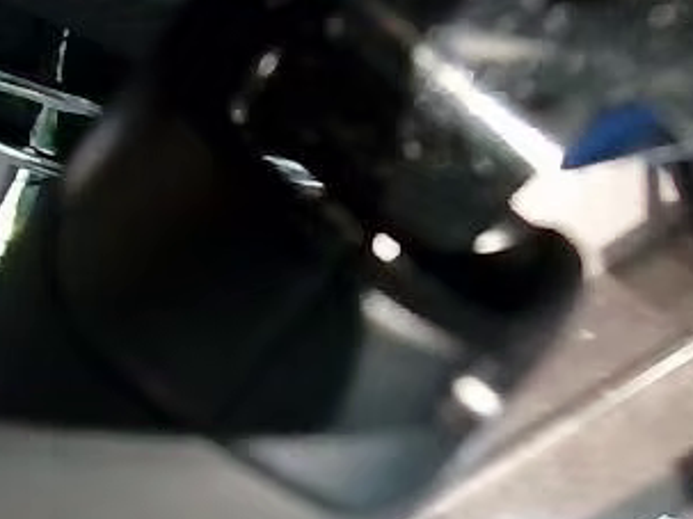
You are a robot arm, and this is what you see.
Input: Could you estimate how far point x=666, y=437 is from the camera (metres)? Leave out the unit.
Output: 0.734
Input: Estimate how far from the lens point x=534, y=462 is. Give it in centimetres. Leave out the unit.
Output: 70.4
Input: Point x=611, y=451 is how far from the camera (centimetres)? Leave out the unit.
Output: 72.3
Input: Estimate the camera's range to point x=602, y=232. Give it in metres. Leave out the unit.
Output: 0.774
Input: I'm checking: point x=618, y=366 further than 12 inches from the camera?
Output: yes
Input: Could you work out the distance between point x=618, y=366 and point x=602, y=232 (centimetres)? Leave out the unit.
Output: 15.4
